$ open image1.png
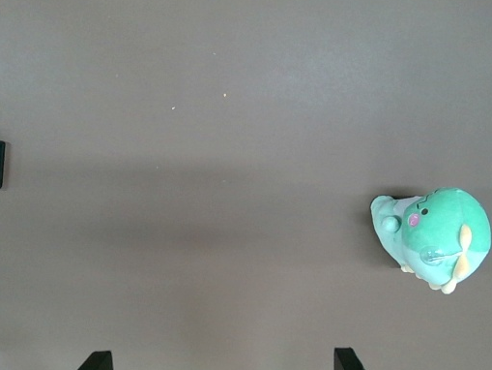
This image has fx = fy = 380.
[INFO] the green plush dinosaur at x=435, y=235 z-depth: 44.5 centimeters
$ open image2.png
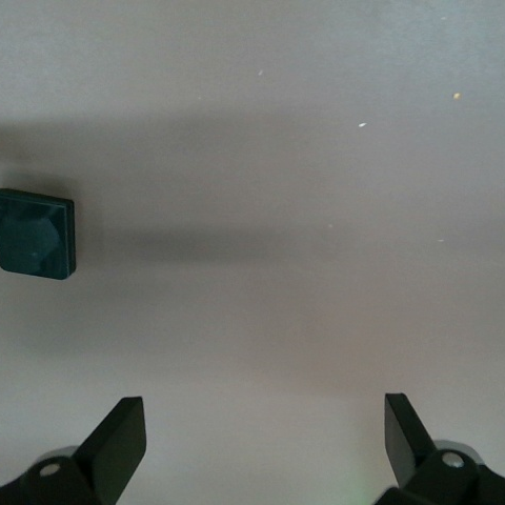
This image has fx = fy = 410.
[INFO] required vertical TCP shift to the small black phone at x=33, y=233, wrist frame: Up: 5.3 centimeters
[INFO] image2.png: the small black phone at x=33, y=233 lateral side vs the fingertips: Left
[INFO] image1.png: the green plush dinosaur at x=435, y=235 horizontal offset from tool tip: Right: 23.7 centimeters
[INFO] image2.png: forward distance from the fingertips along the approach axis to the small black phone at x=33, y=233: 24.1 centimeters
